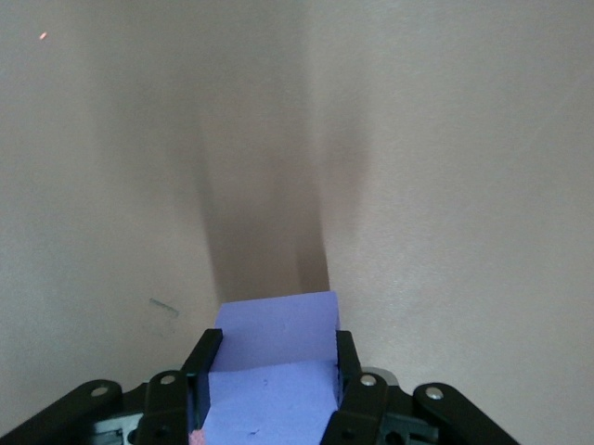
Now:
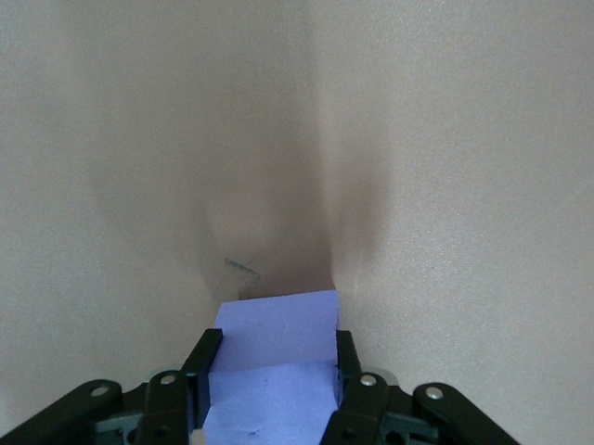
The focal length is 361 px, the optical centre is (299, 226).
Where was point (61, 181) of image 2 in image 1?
[10, 232]
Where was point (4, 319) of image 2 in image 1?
out of view
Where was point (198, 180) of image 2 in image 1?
[125, 236]
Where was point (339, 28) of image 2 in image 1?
[232, 127]
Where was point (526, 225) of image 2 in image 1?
[383, 279]
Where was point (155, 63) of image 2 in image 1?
[89, 145]
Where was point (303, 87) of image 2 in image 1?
[207, 169]
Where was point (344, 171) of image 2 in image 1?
[241, 234]
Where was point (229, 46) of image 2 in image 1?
[148, 136]
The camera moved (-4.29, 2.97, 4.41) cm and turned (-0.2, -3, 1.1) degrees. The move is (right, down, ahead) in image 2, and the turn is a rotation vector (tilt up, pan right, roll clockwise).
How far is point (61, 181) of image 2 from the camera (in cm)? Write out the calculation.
Same point in image 1: (10, 232)
Lens distortion: small
Without the rotation = (10, 232) rotated by (0.2, 3, -1.1) degrees = (40, 236)
Disparity in y = 236 - 181 = 55 px
Pixels from centre = 236 - 226 = 10 px
Depth = (focal length * move down - pixels from centre * move ahead) / disparity = (361 * 2.97 - 10 * 4.41) / 55 = (1072.17 - 44.1) / 55 = 1028.07 / 55 = 18.7 cm
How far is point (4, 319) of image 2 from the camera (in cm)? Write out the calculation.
Same point in image 1: out of view, so can't triangulate
Estimated depth ≈ 21.5 cm
